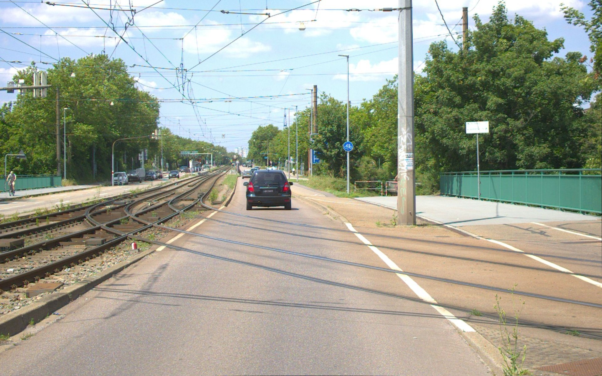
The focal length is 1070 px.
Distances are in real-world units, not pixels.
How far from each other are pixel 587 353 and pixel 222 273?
7.62m

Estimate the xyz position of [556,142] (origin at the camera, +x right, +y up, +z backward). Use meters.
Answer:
(13.34, 2.14, -55.73)

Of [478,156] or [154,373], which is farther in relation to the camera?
[478,156]

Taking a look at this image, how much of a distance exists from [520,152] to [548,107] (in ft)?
9.87

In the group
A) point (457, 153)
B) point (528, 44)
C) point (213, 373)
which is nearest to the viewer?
point (213, 373)

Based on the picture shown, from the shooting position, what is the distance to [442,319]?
437 inches

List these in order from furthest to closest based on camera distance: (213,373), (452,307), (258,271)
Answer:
(258,271) > (452,307) > (213,373)

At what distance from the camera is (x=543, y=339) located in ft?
32.4

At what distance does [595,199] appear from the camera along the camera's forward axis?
3082cm

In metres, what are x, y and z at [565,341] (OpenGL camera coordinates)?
(2.44, -1.43, -9.83)

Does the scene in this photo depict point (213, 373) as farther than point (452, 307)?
No

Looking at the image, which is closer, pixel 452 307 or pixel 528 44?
pixel 452 307

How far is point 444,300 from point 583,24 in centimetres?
1594

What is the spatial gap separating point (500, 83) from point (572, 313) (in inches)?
1955

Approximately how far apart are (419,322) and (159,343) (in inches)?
110

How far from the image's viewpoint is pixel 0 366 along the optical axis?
8.24 m

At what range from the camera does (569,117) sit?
55191mm

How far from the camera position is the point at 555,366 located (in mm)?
8076

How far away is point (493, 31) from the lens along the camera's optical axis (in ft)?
179

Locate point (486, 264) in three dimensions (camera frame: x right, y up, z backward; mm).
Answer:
(2992, -1269, -17150)

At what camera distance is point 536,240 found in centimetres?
2209

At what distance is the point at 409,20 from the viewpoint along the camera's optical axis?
2843cm

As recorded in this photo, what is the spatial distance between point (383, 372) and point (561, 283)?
6.83 metres
